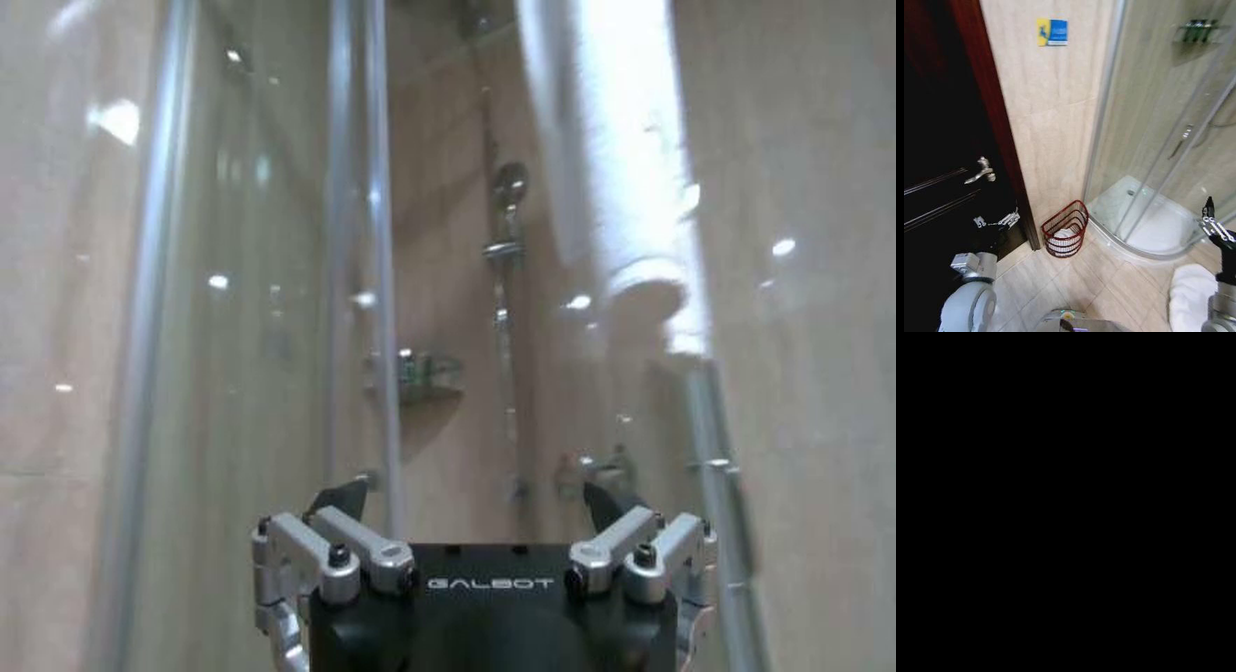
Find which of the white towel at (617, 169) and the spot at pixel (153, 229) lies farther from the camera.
Checking the white towel at (617, 169) against the spot at pixel (153, 229), the farther from the camera turns out to be the spot at pixel (153, 229).
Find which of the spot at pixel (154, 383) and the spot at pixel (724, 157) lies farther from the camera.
Checking the spot at pixel (154, 383) against the spot at pixel (724, 157), the farther from the camera turns out to be the spot at pixel (724, 157).
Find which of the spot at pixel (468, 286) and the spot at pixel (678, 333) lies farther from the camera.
Checking the spot at pixel (468, 286) against the spot at pixel (678, 333), the farther from the camera turns out to be the spot at pixel (468, 286).
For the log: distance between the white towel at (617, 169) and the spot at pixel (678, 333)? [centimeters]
Going straight from the white towel at (617, 169) to the spot at pixel (678, 333) covers 15.1 cm.
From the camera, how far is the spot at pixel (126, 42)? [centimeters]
The estimated depth of the spot at pixel (126, 42) from the camera is 81.8 cm.
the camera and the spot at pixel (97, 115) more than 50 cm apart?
Yes.
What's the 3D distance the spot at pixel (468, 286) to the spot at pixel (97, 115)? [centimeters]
A string stretched from the spot at pixel (468, 286) to the spot at pixel (97, 115) would measure 101.6 cm.
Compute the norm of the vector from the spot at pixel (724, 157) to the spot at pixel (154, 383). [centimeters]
From the spot at pixel (724, 157) to the spot at pixel (154, 383) it is 135.4 cm.
